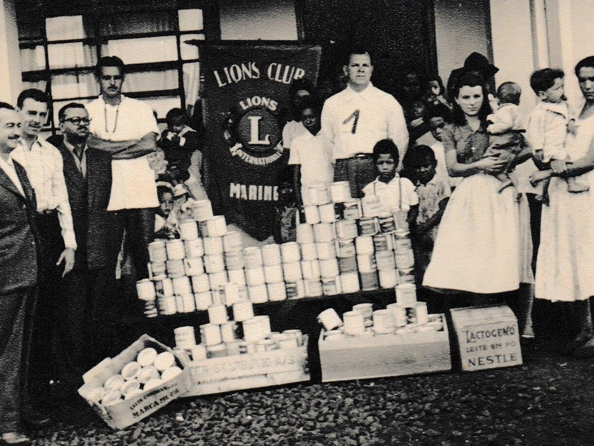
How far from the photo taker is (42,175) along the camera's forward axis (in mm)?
5253

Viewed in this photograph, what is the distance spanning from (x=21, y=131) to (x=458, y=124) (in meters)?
3.15

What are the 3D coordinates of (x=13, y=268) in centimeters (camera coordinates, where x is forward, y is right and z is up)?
(470, -182, -29)

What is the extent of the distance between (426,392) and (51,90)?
17.2 feet

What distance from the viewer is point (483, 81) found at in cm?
550

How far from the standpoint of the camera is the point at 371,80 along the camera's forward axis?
7.85 meters

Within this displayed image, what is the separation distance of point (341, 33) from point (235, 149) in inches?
71.2

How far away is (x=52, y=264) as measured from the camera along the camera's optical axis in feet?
17.5

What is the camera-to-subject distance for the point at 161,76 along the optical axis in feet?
26.0

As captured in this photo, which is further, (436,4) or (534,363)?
(436,4)

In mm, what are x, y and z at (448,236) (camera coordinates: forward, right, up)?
(5518, 1126, -99)

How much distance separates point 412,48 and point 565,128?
10.3 ft

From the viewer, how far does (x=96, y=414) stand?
5104mm

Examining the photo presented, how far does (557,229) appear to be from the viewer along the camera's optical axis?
5.33 m

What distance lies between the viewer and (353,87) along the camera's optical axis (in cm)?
643

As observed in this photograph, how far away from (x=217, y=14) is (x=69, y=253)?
3710mm

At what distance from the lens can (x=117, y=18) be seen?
7.95 meters

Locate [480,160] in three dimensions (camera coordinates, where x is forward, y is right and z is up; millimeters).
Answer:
(5369, 1330, 452)

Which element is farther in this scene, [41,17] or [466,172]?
[41,17]

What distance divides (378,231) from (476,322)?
1.16m

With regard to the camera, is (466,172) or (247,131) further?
(247,131)
